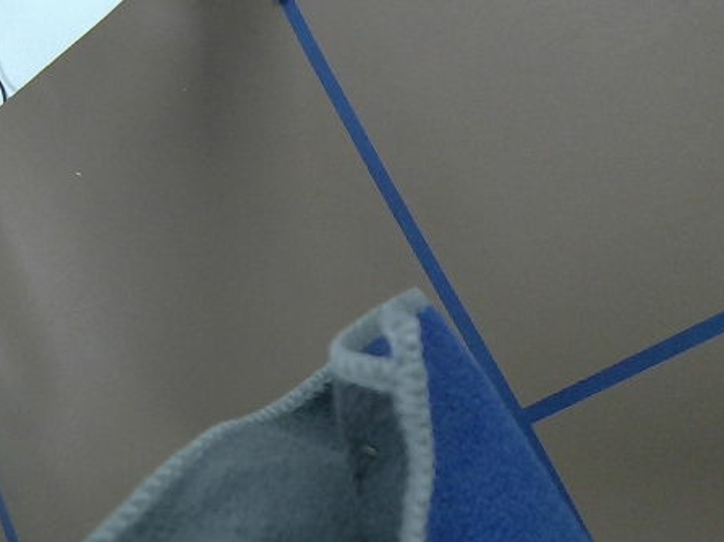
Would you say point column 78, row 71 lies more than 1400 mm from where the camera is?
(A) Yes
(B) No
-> B
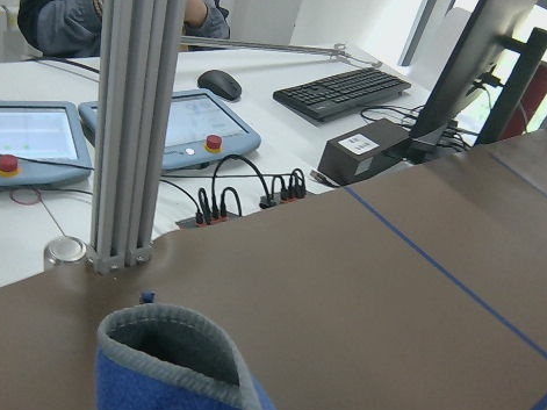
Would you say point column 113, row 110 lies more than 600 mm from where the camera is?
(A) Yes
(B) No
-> B
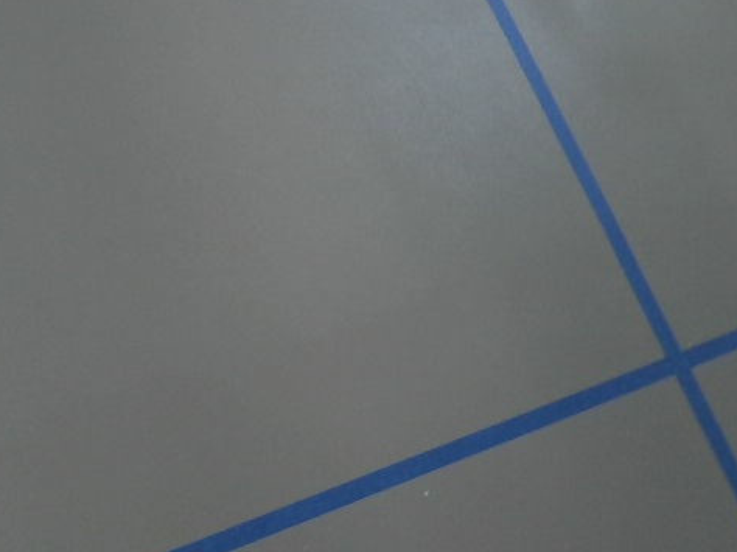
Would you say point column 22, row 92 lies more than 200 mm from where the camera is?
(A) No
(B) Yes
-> B
